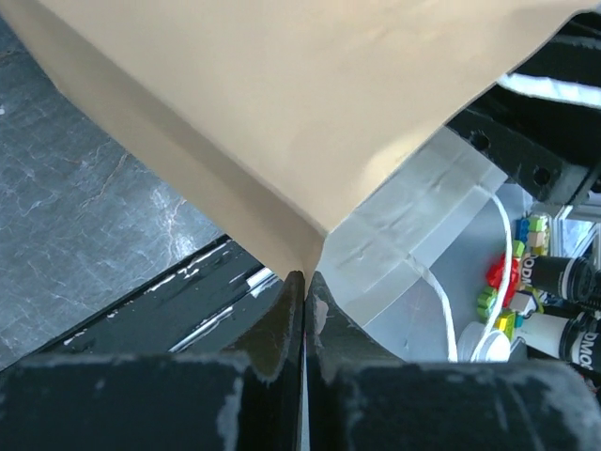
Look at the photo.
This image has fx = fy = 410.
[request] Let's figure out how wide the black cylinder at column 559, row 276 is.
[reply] Just about 2.9 in.
